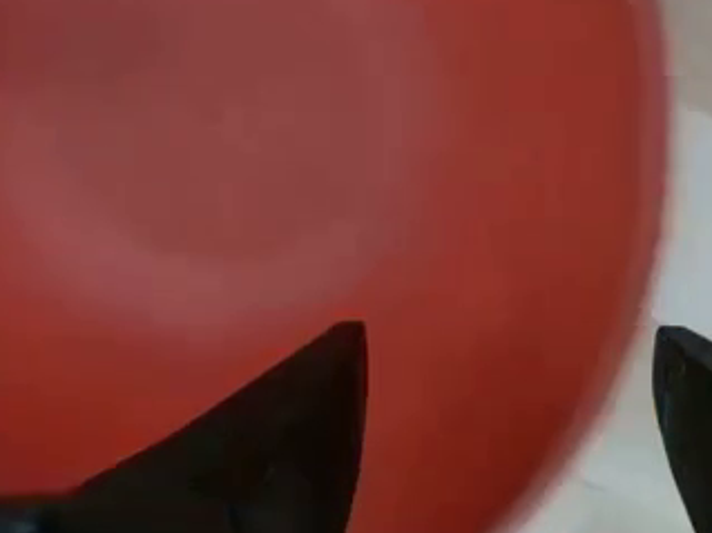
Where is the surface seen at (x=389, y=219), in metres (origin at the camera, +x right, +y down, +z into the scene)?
(0.007, -0.010, 0.146)

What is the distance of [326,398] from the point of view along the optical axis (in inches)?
3.31

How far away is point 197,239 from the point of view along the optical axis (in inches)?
6.05

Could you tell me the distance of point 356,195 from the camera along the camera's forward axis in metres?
0.146

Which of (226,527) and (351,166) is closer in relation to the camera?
(226,527)

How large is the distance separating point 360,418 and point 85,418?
80 millimetres

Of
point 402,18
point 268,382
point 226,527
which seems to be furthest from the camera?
point 402,18

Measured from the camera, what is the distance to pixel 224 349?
157mm

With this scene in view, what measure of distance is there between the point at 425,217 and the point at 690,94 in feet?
0.183

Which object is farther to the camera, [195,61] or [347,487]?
[195,61]

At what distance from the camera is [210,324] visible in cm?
15.7

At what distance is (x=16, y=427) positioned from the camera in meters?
0.156

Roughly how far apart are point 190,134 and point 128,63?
1.8 centimetres

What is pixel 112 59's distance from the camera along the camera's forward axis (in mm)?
146

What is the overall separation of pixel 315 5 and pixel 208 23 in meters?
0.021

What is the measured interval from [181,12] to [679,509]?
0.148 m

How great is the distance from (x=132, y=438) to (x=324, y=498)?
0.082m

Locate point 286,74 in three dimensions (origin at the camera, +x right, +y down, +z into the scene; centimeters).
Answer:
(-1.3, -3.7, 14.1)

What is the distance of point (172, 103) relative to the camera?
0.479 feet

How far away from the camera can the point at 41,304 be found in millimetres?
160

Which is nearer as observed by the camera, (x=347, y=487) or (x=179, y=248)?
(x=347, y=487)

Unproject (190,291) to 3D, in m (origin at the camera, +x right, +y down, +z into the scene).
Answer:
(-0.034, 0.005, 0.157)

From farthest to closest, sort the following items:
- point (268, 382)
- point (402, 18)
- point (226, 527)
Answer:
point (402, 18) → point (268, 382) → point (226, 527)
